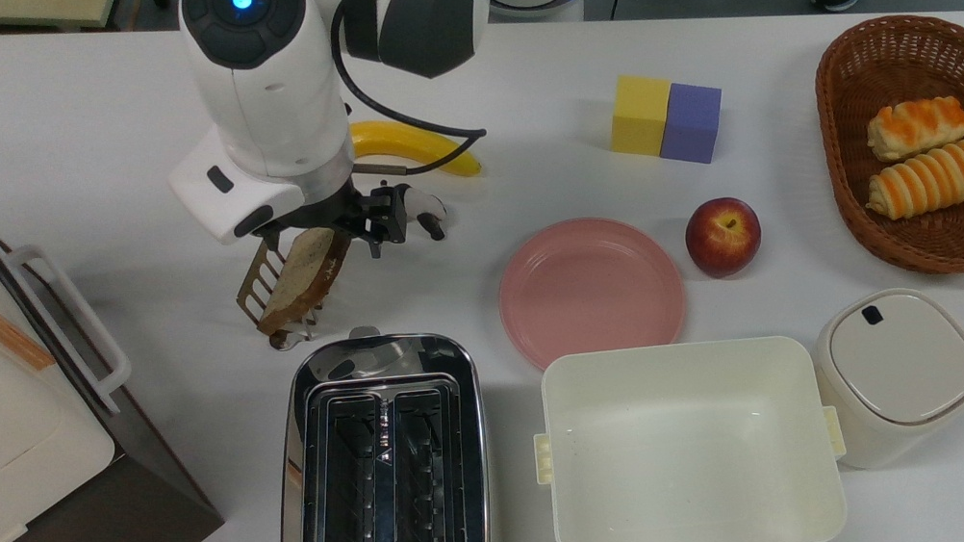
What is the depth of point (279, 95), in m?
0.512
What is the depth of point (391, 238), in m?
0.769
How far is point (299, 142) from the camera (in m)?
0.564
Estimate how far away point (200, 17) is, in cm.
48.2
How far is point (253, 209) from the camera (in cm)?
60.4
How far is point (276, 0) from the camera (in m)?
0.488
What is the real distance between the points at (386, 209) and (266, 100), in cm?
21.5
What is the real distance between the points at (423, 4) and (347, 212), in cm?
22.4
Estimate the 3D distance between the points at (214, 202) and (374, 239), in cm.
18.3
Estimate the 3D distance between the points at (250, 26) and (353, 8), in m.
0.089
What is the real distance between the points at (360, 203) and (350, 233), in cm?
3.6
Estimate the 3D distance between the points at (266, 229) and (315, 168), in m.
0.181
